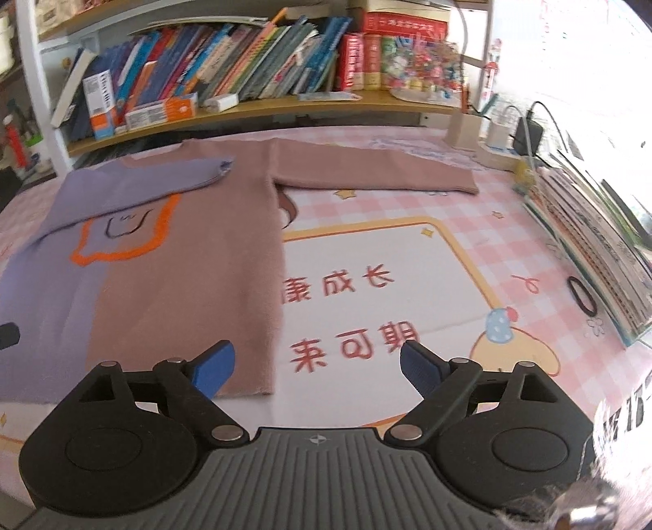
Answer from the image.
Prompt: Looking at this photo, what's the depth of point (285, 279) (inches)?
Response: about 10in

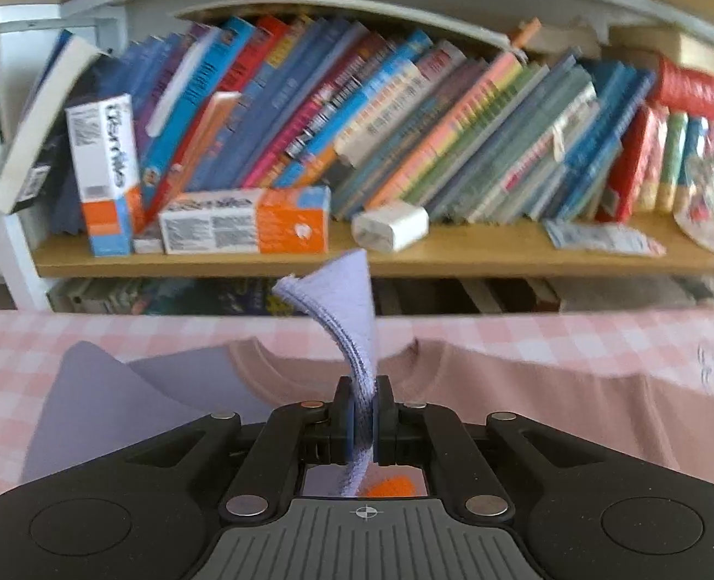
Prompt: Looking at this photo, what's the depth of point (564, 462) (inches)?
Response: about 3in

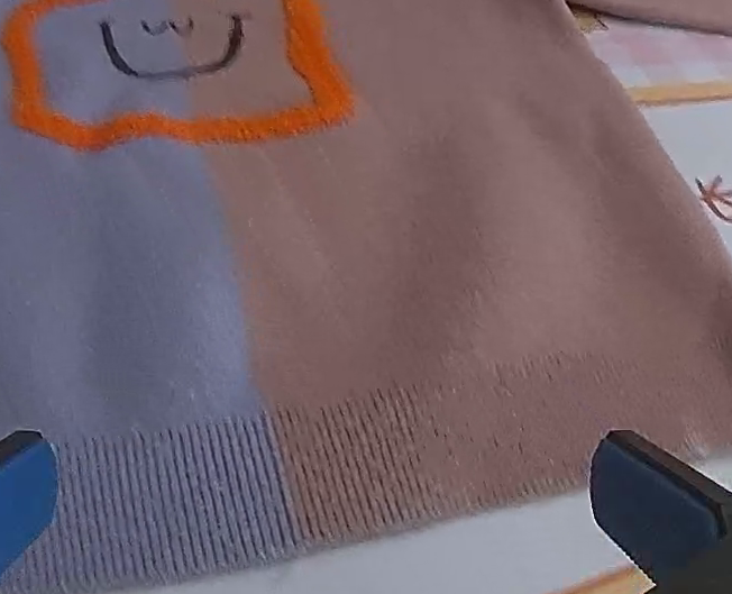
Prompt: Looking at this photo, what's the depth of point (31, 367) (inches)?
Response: about 9in

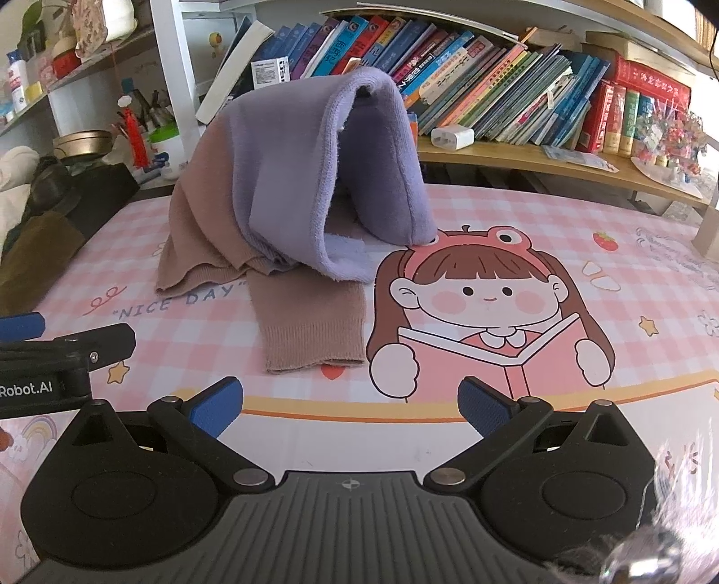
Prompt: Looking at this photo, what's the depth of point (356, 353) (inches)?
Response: about 9in

